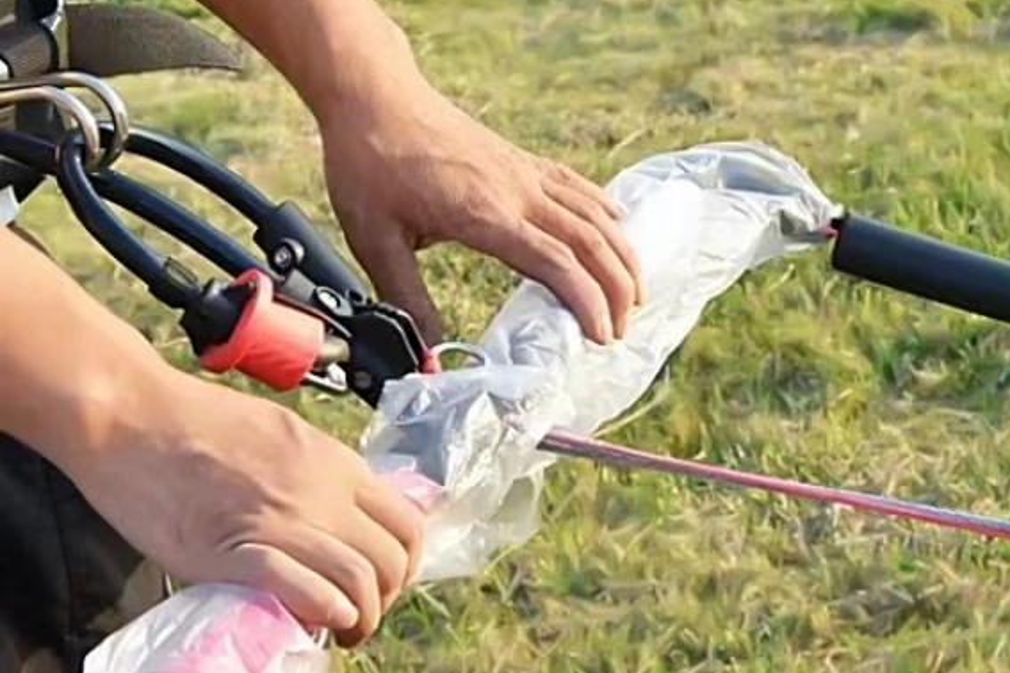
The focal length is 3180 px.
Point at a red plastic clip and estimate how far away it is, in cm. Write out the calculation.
Location: (268, 339)
Edges: (234, 330), (319, 351)
Size in pixels = sqrt((319 - 234)**2 + (351 - 330)**2) = 88 px
Physical size ~ 4.0 cm
Distance from the camera = focal length * physical size / size in pixels = 3180 * 4.0 / 88 = 144.5 cm
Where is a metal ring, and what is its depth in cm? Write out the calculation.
Location: (107, 102)
Edges: (73, 72), (125, 145)
Size in pixels = sqrt((125 - 73)**2 + (145 - 72)**2) = 90 px
Physical size ~ 4.2 cm
Distance from the camera = focal length * physical size / size in pixels = 3180 * 4.2 / 90 = 148.4 cm
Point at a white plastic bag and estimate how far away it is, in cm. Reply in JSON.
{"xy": [480, 497], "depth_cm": 146.4}
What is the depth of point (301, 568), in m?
1.30
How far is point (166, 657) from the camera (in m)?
1.29
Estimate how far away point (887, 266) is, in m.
1.64
